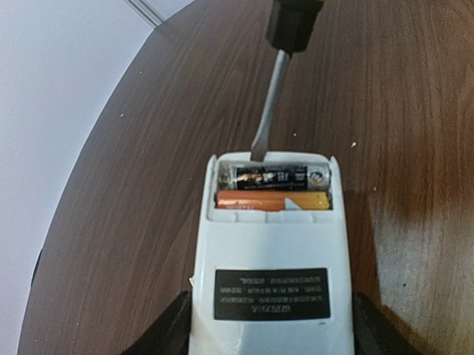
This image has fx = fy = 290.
<question>Toward the orange battery @ [261, 200] in the image: is the white bar-shaped plastic remote control moved up or down? Answer in JSON.</question>
<answer>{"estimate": "up"}</answer>
<question>If the robot picked up the white bar-shaped plastic remote control, which way would it have to carry it in the image to reach the dark cylindrical battery @ [274, 174], down or up? Answer in JSON.</question>
<answer>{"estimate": "up"}</answer>
